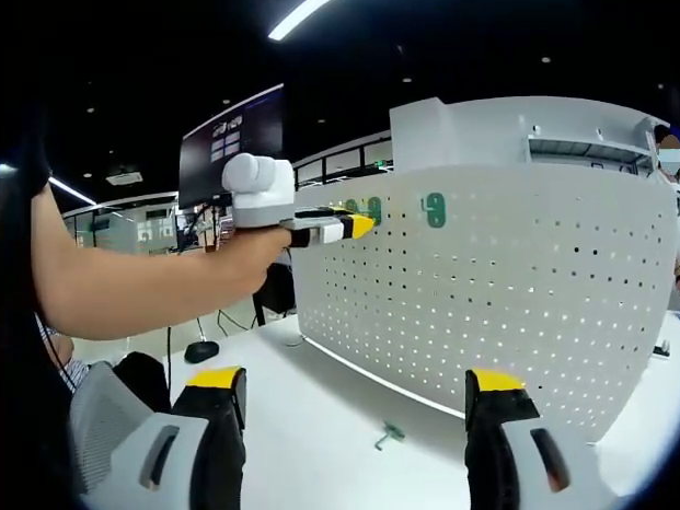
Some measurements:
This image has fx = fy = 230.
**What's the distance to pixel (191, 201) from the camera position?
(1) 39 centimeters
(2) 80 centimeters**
(2) 80 centimeters

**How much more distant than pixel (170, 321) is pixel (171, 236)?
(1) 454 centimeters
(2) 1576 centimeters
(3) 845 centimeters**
(1) 454 centimeters

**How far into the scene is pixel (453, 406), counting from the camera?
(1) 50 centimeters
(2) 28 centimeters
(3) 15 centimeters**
(2) 28 centimeters

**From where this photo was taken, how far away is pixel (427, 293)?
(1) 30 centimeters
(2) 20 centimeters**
(1) 30 centimeters

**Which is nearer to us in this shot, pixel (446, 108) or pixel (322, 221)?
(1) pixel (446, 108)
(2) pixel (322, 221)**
(2) pixel (322, 221)

